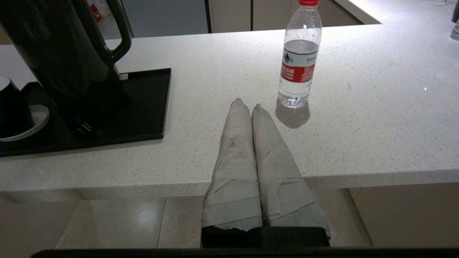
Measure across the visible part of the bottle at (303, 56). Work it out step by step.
True span: about 5.9 cm
Opposite edges: (282, 53), (316, 58)
Span in the image = sqrt((316 - 282)^2 + (58 - 53)^2) = 34 px
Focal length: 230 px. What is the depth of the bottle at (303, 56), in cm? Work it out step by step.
Depth = focal length * true span / span in the image = 230 * 5.9 / 34 = 39.9 cm
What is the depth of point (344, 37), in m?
0.686
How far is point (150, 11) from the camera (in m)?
1.653
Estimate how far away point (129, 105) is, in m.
0.497
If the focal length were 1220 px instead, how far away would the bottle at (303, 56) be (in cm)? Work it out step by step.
Depth = focal length * true span / span in the image = 1220 * 5.9 / 34 = 211.7 cm
